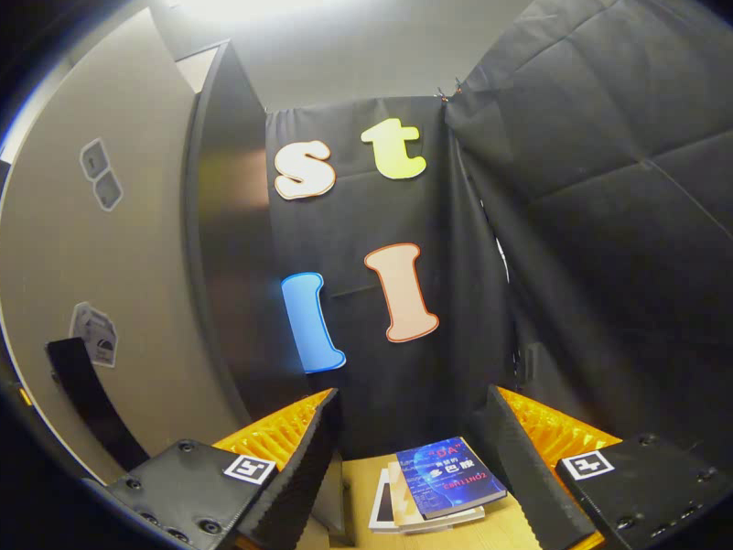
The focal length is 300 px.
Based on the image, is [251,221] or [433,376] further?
[433,376]

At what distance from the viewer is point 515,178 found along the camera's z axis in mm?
623

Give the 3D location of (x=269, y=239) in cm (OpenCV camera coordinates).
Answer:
(-19.8, -8.0, 56.8)

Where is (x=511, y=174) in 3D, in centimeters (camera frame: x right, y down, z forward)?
(35.7, -29.1, 63.5)

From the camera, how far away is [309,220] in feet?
2.78

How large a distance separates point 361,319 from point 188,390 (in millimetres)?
628

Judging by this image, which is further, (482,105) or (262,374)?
(482,105)

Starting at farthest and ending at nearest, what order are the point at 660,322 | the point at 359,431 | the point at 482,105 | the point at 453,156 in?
the point at 453,156, the point at 359,431, the point at 482,105, the point at 660,322

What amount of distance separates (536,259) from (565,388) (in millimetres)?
436

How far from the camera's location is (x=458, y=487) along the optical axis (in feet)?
1.35

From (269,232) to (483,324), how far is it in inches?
26.77

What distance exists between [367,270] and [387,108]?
69.2 cm

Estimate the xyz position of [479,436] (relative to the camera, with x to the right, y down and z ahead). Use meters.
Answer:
(0.366, 0.640, 0.820)

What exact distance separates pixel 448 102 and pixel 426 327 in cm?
95.5

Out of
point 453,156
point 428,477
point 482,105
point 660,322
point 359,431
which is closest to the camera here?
point 660,322

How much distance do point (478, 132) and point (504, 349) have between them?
76.8cm

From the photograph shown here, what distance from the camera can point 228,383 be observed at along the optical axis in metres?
0.28

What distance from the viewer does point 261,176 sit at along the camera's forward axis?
55.1 centimetres

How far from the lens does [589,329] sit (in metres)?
0.50

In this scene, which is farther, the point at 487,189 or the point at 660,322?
the point at 487,189

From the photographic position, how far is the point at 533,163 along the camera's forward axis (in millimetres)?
537

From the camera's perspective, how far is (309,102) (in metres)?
0.91

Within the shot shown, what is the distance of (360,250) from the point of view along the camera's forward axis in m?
0.86
